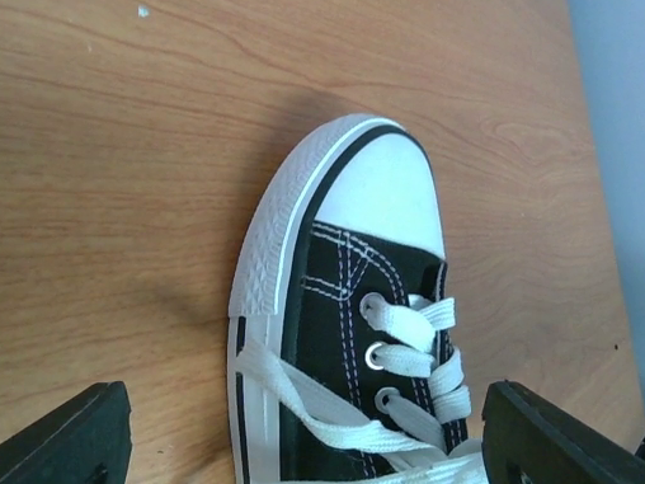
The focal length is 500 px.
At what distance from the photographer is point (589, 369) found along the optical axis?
17.84 inches

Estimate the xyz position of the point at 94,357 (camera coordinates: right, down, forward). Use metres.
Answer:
(-0.063, 0.032, 0.135)

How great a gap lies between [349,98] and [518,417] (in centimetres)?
18.7

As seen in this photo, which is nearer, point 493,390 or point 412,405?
point 493,390

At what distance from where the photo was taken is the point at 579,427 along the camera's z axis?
75 mm

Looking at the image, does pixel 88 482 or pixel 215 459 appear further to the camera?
pixel 215 459

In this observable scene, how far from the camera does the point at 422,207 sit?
0.192m

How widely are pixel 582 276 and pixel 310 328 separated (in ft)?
1.337

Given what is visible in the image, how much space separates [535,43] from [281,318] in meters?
0.459

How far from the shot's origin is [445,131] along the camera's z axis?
31.4 centimetres

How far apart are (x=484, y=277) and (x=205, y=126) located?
0.710 feet

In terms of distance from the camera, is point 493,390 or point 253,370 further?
point 253,370

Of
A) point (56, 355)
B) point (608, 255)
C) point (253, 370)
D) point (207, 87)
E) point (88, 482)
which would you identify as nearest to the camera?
point (88, 482)

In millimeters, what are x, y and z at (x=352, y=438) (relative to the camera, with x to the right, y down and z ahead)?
(8, 53, 135)

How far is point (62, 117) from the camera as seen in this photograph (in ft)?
0.452

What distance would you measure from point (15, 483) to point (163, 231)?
0.330 feet

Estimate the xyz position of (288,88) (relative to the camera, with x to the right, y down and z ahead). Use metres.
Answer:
(-0.014, -0.066, 0.211)

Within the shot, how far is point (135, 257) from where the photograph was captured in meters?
0.148

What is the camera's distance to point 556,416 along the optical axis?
7.9 cm

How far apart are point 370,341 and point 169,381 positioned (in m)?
0.066

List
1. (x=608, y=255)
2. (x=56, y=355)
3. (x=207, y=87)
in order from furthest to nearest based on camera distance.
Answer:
(x=608, y=255) → (x=207, y=87) → (x=56, y=355)

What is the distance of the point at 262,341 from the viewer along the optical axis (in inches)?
6.06

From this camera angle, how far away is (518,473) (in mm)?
87
